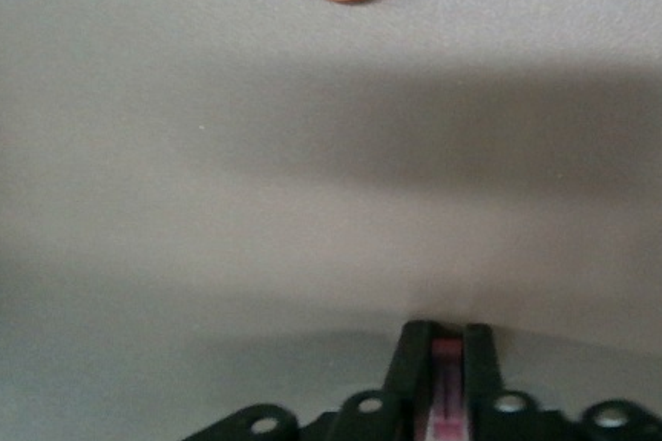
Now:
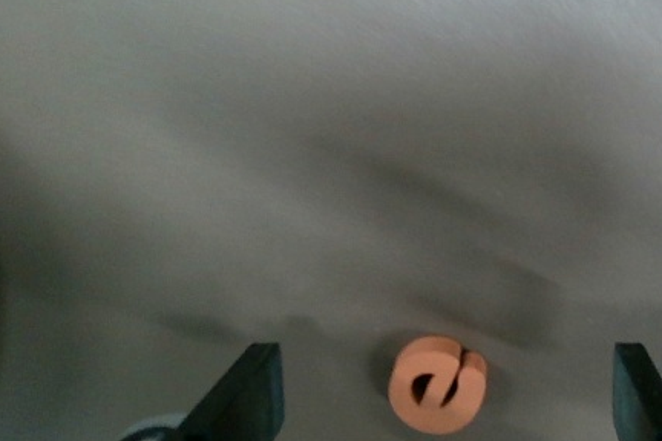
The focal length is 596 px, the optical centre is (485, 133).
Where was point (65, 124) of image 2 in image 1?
out of view
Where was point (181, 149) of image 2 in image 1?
out of view
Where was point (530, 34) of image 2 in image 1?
out of view
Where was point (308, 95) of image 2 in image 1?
out of view
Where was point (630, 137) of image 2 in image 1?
out of view
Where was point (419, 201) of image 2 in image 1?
out of view
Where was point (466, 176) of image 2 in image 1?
out of view
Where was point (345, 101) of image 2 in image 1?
out of view
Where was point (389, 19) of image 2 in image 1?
out of view
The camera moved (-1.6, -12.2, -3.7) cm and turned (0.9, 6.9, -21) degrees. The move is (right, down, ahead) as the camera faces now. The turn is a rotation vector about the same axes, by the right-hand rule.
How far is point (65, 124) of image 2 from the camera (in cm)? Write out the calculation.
In image 1: out of view, so can't triangulate
Estimated depth: about 15.7 cm
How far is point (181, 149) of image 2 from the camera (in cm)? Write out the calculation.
In image 1: out of view, so can't triangulate
Estimated depth: about 15.8 cm
